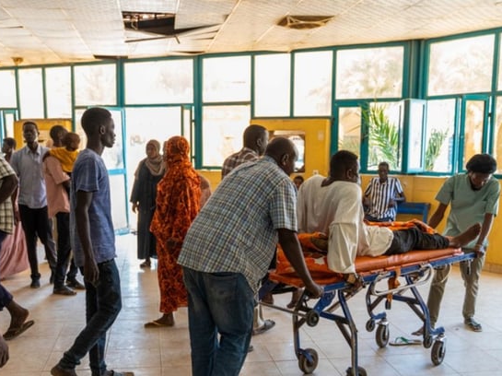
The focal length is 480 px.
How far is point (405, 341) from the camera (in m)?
3.957
